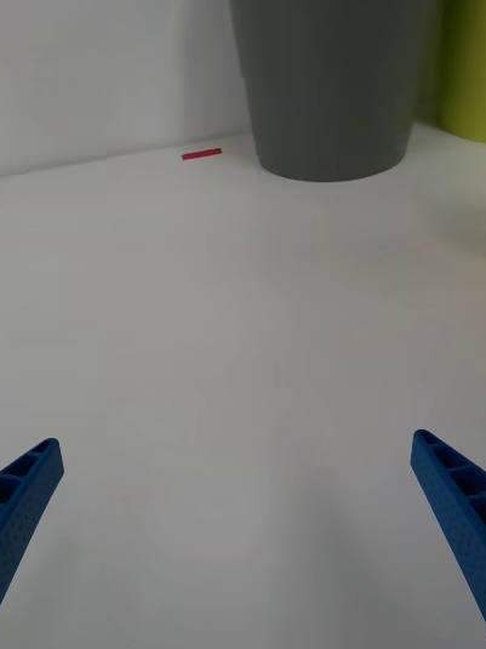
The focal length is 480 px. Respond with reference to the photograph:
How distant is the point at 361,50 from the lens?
367mm

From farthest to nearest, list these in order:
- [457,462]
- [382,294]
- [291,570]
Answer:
[382,294]
[291,570]
[457,462]

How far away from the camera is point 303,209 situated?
41.4 centimetres

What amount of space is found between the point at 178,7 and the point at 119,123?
5.40 inches

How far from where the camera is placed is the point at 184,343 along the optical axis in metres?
0.295

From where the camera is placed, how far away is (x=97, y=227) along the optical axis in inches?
17.06

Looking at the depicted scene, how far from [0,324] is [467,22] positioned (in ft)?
1.580

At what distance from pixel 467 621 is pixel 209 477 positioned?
11.1cm

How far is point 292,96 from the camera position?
40.4cm

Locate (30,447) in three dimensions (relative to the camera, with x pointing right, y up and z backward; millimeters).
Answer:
(-108, -62, -243)

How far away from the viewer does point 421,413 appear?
23.2cm

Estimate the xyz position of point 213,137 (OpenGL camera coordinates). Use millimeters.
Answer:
(-35, 227, -573)

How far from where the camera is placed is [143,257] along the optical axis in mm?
382

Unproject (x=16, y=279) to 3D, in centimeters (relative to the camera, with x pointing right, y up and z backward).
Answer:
(-18.2, 3.6, -37.8)

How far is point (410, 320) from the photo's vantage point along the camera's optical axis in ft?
0.944

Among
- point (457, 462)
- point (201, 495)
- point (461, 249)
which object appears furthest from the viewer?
point (461, 249)

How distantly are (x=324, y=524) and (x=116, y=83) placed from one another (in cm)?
50.5

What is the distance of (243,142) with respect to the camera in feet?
1.816

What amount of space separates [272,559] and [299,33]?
1.203ft

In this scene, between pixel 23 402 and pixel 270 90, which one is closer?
pixel 23 402

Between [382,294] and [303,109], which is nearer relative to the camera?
[382,294]

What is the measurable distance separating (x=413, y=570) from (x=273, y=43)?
381mm

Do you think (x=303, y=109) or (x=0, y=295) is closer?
(x=0, y=295)
